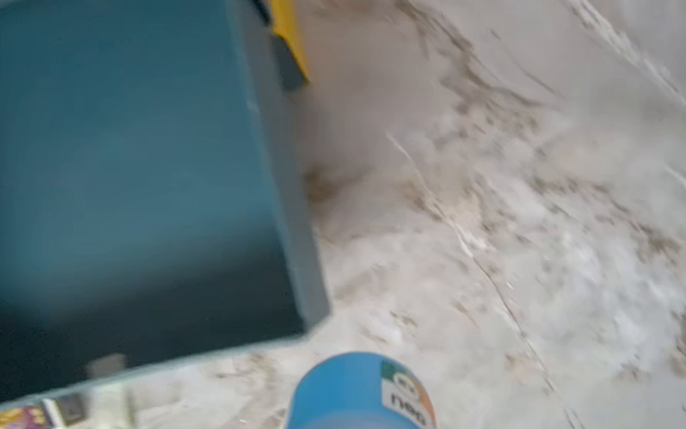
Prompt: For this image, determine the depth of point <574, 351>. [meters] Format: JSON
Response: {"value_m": 0.28}

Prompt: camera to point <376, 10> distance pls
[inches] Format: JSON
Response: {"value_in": 13}

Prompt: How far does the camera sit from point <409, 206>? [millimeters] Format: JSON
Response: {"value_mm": 308}

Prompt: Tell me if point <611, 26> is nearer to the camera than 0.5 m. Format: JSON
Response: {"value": true}

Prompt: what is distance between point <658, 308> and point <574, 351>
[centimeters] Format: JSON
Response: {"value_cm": 5}

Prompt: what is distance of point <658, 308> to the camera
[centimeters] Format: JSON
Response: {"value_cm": 28}

